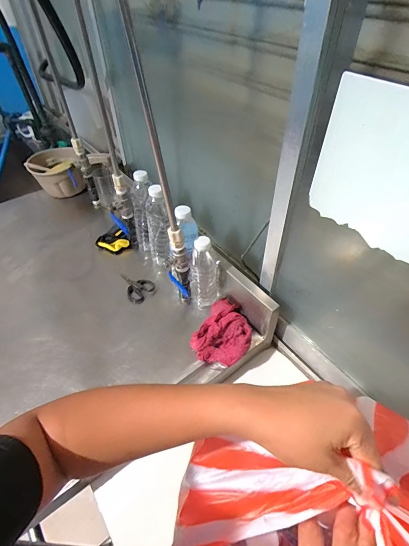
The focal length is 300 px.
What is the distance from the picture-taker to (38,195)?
1034 millimetres

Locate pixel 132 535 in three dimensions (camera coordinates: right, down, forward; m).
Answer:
(-0.106, 0.385, 0.447)

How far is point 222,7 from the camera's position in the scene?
87.0 cm

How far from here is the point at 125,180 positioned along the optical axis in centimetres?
70.3

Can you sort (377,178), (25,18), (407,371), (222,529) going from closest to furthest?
(222,529) < (377,178) < (407,371) < (25,18)

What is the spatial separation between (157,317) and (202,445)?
39.6cm

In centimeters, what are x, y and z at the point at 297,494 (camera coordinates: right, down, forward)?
(8.4, 19.9, 27.4)

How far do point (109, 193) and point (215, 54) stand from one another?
0.55 metres

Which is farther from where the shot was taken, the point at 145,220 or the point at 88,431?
the point at 145,220

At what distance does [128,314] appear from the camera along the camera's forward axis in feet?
2.24

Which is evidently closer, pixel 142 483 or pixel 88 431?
pixel 88 431

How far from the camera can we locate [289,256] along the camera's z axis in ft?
1.73

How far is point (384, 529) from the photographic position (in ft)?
0.80

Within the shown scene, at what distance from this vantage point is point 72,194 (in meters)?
0.99

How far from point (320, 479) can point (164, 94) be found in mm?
928

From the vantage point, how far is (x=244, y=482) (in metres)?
0.29

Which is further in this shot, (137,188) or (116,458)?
(137,188)

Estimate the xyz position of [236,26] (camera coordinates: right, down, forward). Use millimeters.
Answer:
(68, -520, 643)

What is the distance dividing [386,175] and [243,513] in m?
0.38

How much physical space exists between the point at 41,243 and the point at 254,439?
46.38 inches

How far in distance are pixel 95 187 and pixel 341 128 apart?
751 millimetres

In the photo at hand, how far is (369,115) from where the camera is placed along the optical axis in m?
0.32

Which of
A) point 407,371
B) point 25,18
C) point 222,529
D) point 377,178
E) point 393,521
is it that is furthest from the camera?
point 25,18
